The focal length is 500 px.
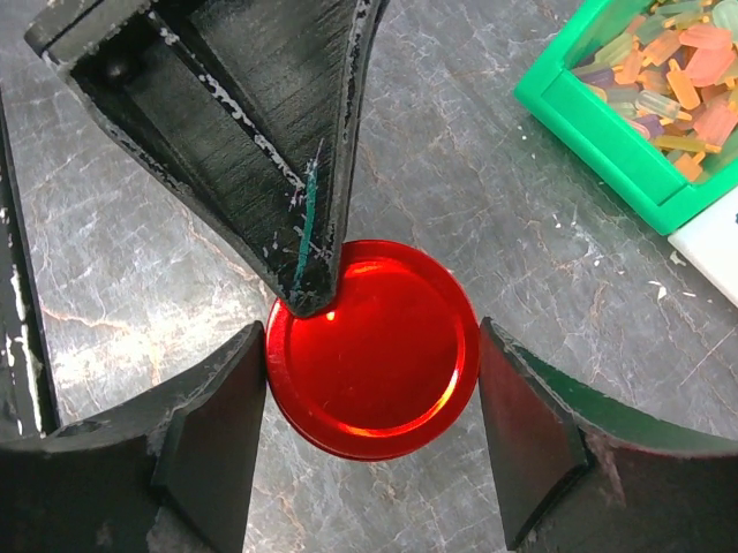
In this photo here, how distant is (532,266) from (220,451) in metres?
0.227

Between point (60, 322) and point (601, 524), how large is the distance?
26.8 centimetres

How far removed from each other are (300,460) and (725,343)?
0.250 m

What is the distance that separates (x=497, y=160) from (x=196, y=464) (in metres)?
0.264

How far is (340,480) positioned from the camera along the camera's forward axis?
246mm

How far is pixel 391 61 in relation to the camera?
1.044 feet

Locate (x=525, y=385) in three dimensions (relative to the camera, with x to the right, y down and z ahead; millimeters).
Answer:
(31, 22, 99)

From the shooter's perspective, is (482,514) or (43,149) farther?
(43,149)

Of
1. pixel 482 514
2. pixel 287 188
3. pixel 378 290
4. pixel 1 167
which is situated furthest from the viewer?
pixel 1 167

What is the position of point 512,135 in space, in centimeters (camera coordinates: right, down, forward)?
(9.0, -8.9, 31.0)

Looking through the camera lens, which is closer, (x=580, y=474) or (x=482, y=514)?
(x=580, y=474)

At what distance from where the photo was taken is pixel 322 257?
0.130 metres

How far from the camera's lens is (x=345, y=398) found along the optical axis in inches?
5.27

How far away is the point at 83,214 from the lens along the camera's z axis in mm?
273

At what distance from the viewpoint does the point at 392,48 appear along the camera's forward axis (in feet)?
1.052

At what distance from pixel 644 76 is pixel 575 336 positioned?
17.7 centimetres

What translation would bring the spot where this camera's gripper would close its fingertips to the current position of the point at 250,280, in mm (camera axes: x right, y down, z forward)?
(-65, -15, 121)

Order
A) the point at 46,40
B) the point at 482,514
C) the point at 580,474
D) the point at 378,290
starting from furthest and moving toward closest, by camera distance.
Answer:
the point at 482,514, the point at 378,290, the point at 46,40, the point at 580,474

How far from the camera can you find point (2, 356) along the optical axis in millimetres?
249

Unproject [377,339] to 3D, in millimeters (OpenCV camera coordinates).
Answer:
(3, 18, 140)

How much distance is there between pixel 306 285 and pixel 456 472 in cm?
16.4

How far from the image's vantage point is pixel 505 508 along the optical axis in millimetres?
116

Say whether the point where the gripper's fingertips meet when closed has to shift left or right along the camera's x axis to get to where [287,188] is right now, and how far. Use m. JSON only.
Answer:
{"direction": "left", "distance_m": 0.022}

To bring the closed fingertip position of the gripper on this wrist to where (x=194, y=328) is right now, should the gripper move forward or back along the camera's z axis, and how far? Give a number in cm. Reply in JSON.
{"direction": "forward", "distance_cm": 11.2}

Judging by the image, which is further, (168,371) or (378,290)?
(168,371)

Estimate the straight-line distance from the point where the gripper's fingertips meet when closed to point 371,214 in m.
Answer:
0.147

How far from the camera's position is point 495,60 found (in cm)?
32.5
